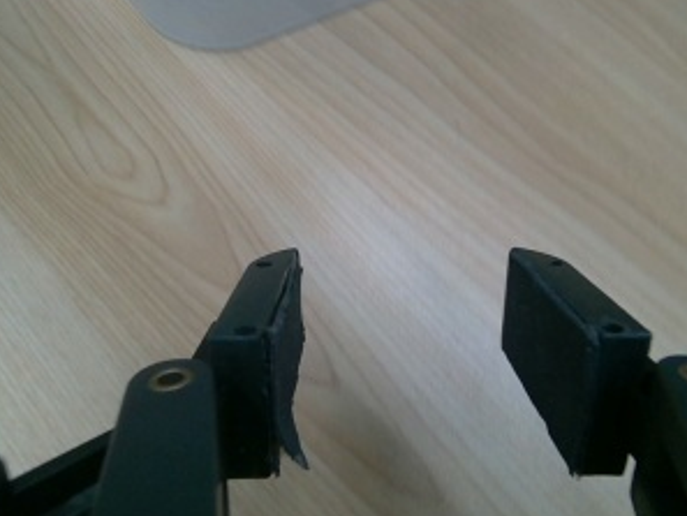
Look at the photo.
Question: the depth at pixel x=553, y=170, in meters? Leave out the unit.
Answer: 0.188

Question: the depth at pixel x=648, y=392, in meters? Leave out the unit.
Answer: 0.068

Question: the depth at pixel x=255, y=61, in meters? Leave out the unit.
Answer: 0.189

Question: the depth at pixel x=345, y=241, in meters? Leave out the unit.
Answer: 0.161

